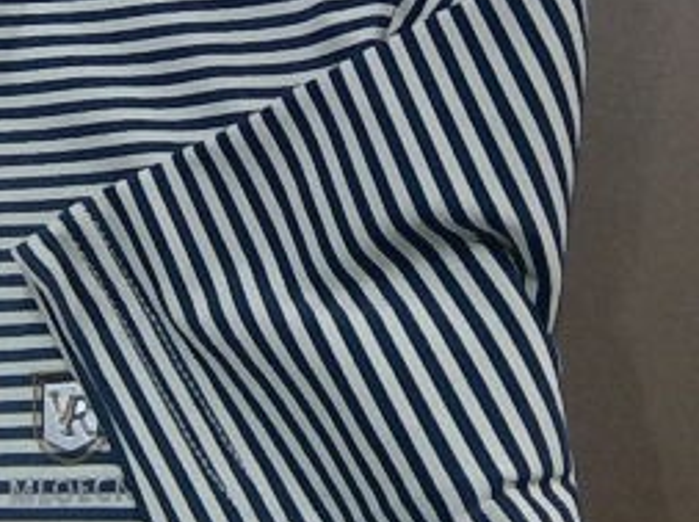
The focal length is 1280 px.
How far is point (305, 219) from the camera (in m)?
0.293
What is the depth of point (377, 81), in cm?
29.4
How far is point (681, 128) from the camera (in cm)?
28.3
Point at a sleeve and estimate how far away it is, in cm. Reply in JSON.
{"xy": [299, 313], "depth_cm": 28.4}
